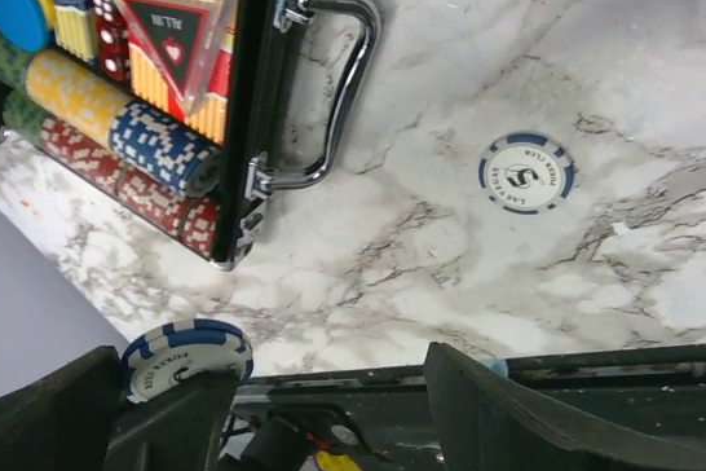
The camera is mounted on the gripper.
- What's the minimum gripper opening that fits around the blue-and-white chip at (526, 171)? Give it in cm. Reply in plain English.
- The physical width of the blue-and-white chip at (526, 171) comes out to 4.0 cm.
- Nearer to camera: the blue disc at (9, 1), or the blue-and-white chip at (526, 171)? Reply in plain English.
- For the blue disc at (9, 1) versus the blue-and-white chip at (526, 171), closer to the camera is the blue-and-white chip.
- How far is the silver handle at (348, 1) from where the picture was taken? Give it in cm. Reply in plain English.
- The z-distance from the camera to the silver handle at (348, 1) is 19.9 cm.
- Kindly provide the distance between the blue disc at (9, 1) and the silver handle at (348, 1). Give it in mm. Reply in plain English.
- The blue disc at (9, 1) and the silver handle at (348, 1) sit about 204 mm from each other.
